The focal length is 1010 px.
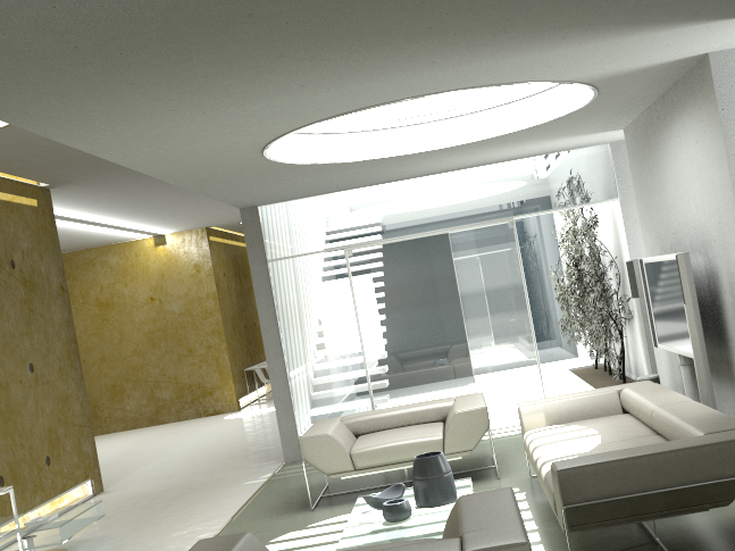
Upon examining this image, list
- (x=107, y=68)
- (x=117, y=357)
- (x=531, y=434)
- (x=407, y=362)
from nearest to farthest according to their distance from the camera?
(x=107, y=68), (x=531, y=434), (x=407, y=362), (x=117, y=357)

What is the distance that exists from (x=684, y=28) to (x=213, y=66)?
2.64 metres

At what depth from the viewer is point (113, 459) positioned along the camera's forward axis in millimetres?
13841

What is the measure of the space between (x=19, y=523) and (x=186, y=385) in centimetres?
1005

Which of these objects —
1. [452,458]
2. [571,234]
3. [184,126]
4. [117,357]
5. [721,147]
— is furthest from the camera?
[117,357]

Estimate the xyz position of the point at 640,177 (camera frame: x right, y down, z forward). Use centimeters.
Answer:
(248, -89, 909)

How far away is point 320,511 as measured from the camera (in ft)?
25.2

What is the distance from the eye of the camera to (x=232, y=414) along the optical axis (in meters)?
17.5

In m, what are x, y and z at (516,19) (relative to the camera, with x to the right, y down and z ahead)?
(0.70, -1.20, 4.74)

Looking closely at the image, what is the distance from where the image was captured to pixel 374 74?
17.7ft

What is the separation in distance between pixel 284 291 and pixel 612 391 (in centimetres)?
434

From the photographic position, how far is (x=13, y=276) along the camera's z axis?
9706 millimetres

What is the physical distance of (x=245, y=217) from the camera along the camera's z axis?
10.6m

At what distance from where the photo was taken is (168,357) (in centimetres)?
1793

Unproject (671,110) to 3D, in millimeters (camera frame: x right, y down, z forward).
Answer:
(2296, -1242, 7521)

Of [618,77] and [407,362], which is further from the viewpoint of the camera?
[407,362]

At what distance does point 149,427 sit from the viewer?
58.4 ft

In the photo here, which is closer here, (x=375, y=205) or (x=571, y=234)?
(x=375, y=205)

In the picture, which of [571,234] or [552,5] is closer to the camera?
[552,5]

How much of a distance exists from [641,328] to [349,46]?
513 centimetres

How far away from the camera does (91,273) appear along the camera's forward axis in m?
18.1

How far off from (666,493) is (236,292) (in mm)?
15331

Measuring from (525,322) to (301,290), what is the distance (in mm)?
2348
